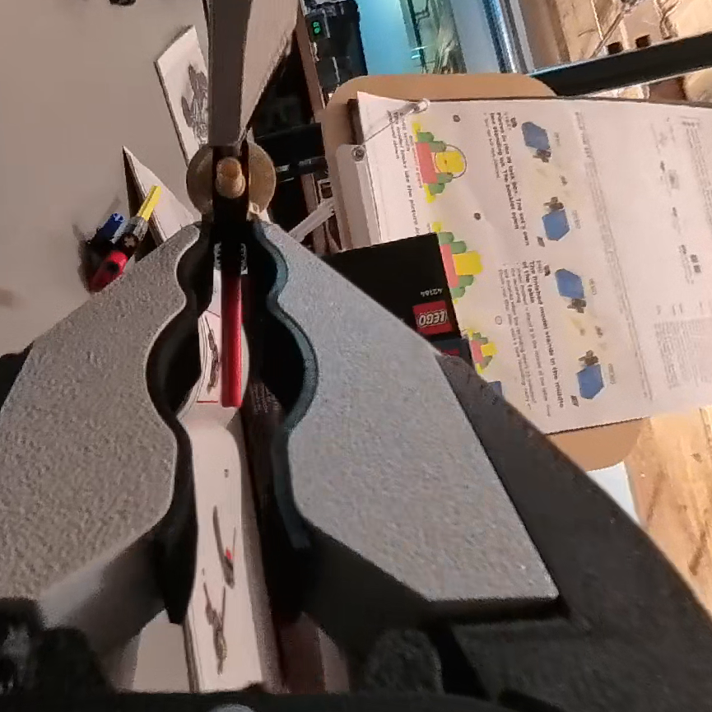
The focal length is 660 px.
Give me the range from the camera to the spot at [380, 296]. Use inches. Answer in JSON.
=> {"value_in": 16.6}
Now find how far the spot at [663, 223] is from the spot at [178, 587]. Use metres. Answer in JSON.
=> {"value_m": 0.664}
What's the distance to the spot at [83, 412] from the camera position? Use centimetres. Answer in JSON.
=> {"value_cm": 8.0}
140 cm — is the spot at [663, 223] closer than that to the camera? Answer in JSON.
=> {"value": true}
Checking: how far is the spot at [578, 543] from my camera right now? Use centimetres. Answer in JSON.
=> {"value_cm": 7.7}
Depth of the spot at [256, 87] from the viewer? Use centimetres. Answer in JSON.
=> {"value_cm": 11.5}
